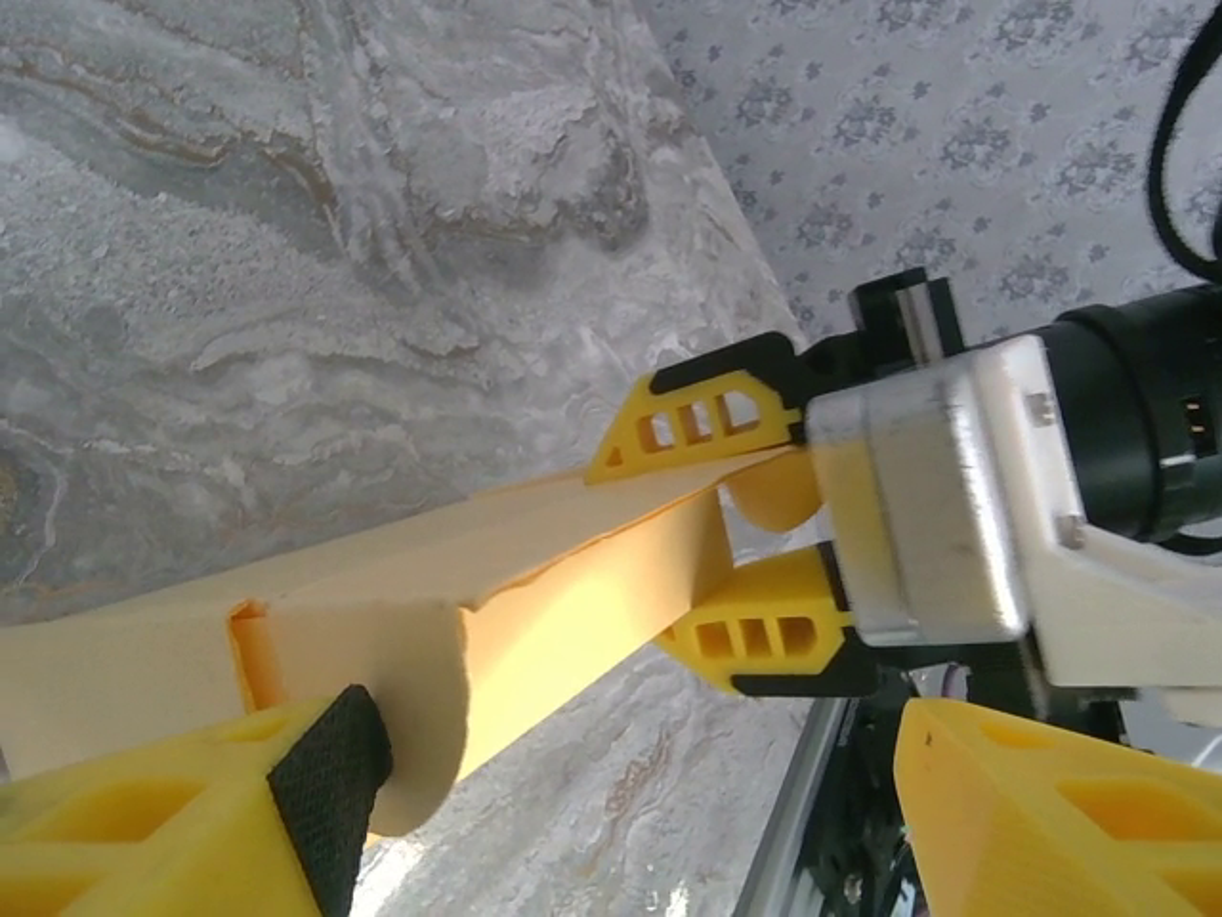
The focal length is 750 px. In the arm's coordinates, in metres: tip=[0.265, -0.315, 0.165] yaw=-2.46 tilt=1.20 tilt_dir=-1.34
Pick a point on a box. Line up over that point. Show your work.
Box: at (476, 614)
Spot straight below the gripper: (163, 819)
Offset right in the image: about -0.018 m, ignoring height (the point only appears right of the landing spot because of the viewpoint)
Offset up in the image: about 0.014 m
Image right, in the arm's axes = (cos(yaw), sin(yaw)) = (cos(-2.46), sin(-2.46)) = (-0.777, -0.630)
Image up, in the arm's axes = (-sin(yaw), cos(yaw)) = (0.630, -0.777)
Move = offset right * image right + offset up * image up = -0.018 * (-0.777, -0.630) + 0.014 * (0.630, -0.777) = (0.023, 0.000) m
Goal = tip + move = (0.265, -0.315) + (0.023, 0.000) = (0.288, -0.315) m
Distance to move = sqrt(0.023^2 + 0.000^2) = 0.023 m
Lined up before moving (within 0.02 m)? 0.023 >= 0.02, so no
